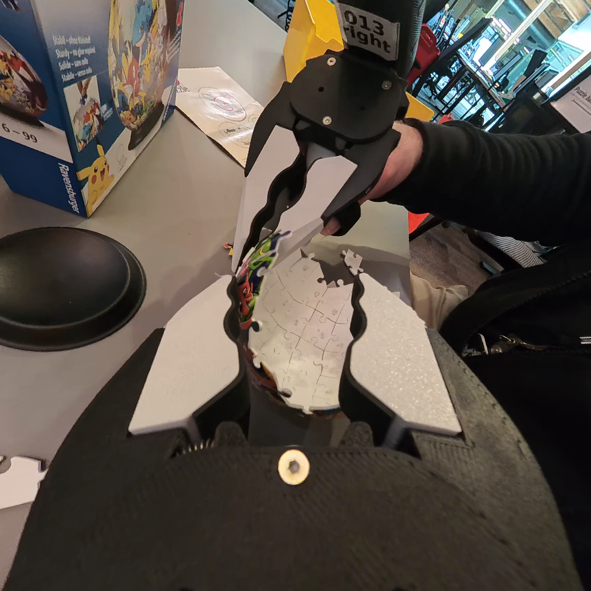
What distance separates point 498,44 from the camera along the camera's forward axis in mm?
3860

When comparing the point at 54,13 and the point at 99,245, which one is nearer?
the point at 54,13

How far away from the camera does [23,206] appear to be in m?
0.175

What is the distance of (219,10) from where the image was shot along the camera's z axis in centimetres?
47.9

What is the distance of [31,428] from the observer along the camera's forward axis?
0.426 feet

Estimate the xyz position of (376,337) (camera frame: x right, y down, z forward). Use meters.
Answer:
(0.028, 0.014, 0.085)

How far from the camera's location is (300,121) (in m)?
0.167

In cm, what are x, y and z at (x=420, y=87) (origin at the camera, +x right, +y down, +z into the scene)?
(101.4, -169.1, 201.9)

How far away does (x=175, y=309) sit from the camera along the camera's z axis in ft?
0.628

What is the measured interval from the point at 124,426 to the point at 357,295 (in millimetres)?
97

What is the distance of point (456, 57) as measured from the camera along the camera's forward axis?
3773 mm

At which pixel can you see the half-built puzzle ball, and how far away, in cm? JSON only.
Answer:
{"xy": [303, 335], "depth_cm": 18.9}

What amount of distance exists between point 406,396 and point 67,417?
0.177m

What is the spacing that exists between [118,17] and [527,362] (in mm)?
396

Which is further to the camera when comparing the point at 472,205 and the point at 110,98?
the point at 472,205

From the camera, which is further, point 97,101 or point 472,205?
point 472,205

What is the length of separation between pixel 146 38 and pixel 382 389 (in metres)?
0.279

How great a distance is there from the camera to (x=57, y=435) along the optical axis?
0.133 metres
